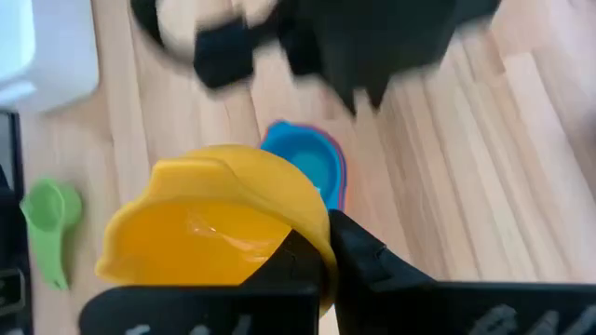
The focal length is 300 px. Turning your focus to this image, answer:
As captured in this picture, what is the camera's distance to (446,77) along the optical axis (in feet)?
0.906

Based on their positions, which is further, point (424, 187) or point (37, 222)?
point (37, 222)

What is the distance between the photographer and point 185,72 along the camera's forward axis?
1.152ft

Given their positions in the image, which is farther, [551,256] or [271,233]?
[551,256]

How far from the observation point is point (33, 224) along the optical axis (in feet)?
1.147

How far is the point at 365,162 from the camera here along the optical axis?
287 mm

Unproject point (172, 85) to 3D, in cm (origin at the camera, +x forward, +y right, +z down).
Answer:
(35.4, -14.2, -9.7)

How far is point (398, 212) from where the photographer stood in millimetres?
274

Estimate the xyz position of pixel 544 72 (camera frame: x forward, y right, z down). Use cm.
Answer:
(25.6, 21.0, -8.2)

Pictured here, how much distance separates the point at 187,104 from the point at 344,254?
314 millimetres

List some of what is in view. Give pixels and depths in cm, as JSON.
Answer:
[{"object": "yellow plastic measuring cup", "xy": [216, 224], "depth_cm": 11.9}]

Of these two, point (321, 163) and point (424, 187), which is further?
point (424, 187)

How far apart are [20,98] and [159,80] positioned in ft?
0.516

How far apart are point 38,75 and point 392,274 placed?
1.335 ft

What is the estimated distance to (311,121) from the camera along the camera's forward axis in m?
0.305

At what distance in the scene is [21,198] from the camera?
397mm

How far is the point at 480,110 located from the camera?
26.6 centimetres

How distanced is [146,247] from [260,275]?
0.059m
